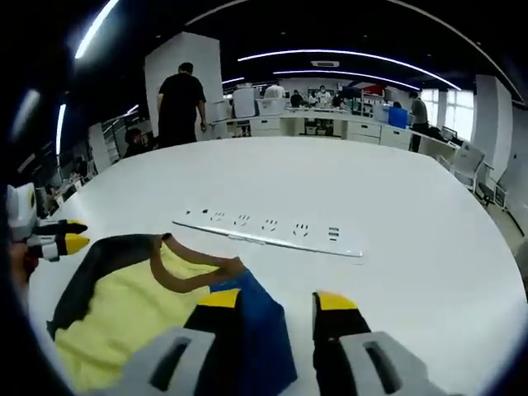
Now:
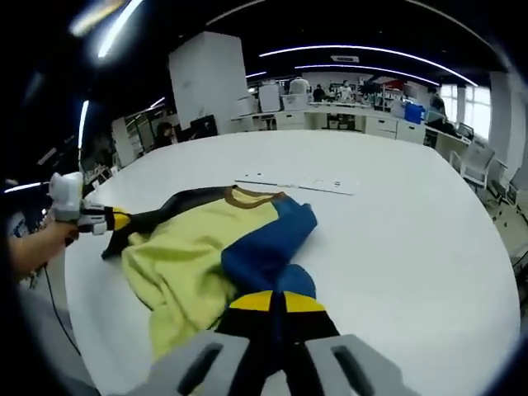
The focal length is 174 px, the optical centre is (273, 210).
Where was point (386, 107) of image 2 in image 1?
[364, 112]
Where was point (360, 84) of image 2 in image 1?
[339, 90]
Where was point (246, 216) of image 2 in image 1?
[174, 308]
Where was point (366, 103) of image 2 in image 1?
[345, 108]
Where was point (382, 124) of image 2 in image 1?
[365, 129]
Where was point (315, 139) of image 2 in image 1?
[291, 147]
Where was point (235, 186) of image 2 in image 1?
[167, 237]
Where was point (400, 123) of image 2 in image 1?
[384, 128]
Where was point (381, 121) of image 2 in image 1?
[364, 126]
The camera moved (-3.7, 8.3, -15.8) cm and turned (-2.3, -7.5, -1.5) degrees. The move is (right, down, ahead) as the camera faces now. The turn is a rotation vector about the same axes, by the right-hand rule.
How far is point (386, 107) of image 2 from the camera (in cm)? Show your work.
Same point in image 1: (364, 112)
Lens distortion: too large to triangulate
Estimated depth ≈ 351.8 cm
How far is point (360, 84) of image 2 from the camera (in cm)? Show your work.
Same point in image 1: (339, 90)
Lens distortion: too large to triangulate
Estimated depth ≈ 392.9 cm
